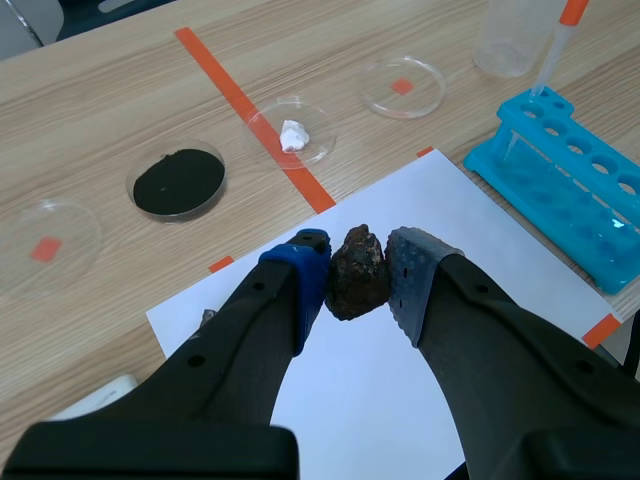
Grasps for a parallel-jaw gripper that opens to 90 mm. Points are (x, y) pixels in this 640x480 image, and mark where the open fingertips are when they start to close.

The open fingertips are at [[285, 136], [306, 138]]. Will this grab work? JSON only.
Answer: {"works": false, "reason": "too_narrow"}

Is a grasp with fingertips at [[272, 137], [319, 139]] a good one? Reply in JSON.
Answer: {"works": true}

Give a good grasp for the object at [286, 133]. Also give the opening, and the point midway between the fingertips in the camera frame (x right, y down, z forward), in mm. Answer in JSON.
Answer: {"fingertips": [[270, 142], [320, 138]], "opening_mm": 49, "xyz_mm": [-27, -103, 381]}

